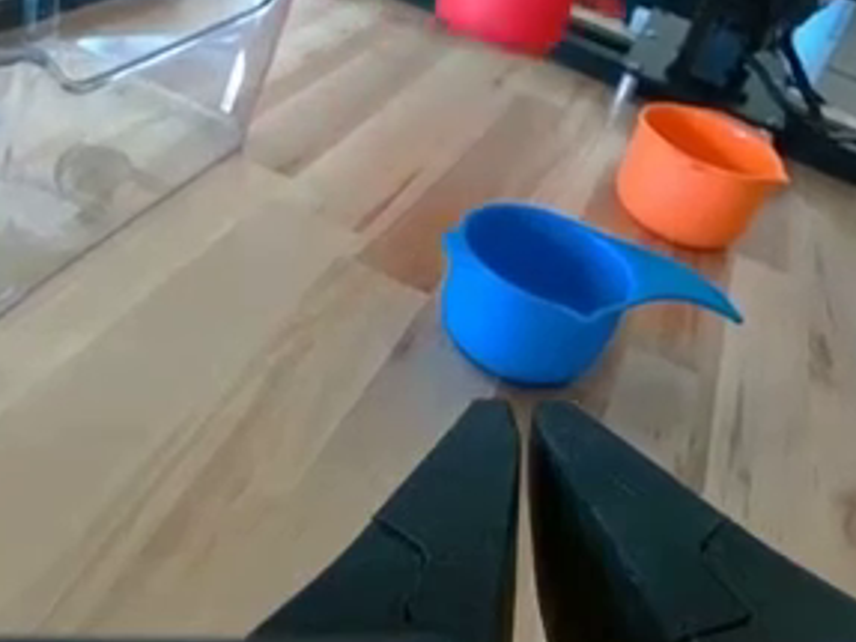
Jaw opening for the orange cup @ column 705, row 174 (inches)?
3in
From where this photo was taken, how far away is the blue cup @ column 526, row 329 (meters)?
0.37m
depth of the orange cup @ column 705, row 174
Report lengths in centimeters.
50cm
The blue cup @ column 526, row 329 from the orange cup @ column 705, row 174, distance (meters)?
0.19m
